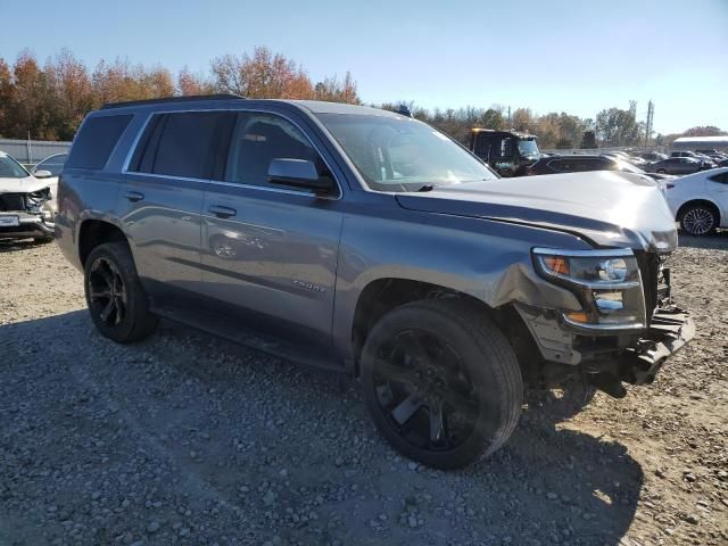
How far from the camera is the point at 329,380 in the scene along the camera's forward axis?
13.5 feet

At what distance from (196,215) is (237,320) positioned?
78 centimetres

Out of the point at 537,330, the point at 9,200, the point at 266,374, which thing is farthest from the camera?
the point at 9,200

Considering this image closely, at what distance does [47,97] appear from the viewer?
1790 inches

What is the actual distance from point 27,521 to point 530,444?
8.57ft

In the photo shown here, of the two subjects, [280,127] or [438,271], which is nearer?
[438,271]

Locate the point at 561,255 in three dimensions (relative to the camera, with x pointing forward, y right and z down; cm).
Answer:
(247, 87, -8)

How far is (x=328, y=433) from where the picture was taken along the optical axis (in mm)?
3375

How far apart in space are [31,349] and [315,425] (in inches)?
108

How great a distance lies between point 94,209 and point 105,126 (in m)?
0.78

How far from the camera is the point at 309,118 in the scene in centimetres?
351

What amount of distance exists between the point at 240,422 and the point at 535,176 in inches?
96.6

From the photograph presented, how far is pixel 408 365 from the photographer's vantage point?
119 inches

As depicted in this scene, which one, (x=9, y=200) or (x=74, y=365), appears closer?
(x=74, y=365)

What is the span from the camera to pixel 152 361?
4426 mm

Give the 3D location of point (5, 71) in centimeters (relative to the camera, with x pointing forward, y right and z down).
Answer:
(4553, -2915, -1640)

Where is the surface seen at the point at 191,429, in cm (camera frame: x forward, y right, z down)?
(342, -105, 95)

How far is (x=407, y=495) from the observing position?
2809 millimetres

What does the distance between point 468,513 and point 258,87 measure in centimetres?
5273

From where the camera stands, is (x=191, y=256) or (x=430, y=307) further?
(x=191, y=256)

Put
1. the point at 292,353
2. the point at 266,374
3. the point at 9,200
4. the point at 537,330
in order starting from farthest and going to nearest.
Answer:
the point at 9,200 → the point at 266,374 → the point at 292,353 → the point at 537,330

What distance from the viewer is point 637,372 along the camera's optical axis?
106 inches

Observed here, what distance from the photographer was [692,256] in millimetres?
9148
